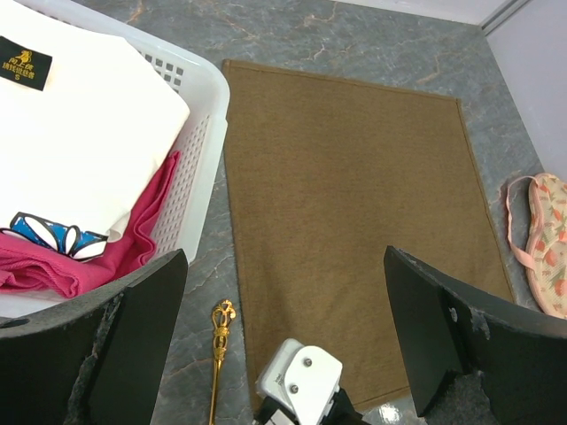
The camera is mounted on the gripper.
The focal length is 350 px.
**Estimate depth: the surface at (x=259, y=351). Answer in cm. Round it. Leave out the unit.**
39

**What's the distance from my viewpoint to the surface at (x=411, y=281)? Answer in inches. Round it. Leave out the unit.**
5

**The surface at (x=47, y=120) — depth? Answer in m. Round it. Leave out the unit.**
0.30

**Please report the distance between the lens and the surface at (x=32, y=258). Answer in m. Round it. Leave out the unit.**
0.25

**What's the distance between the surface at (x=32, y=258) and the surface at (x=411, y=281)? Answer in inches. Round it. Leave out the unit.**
11

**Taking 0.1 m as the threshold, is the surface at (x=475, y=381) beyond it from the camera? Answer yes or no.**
no

